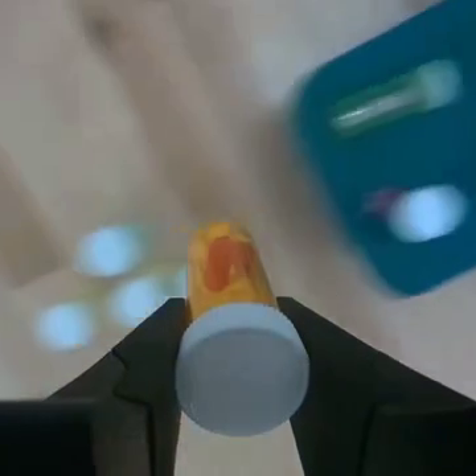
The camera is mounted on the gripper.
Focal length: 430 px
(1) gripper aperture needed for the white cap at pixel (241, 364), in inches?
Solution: I'd put it at 0.9 inches.
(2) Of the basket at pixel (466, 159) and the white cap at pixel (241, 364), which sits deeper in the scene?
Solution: The basket is farther.
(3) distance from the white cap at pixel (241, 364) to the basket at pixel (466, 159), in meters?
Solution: Around 0.265 meters, point to point.
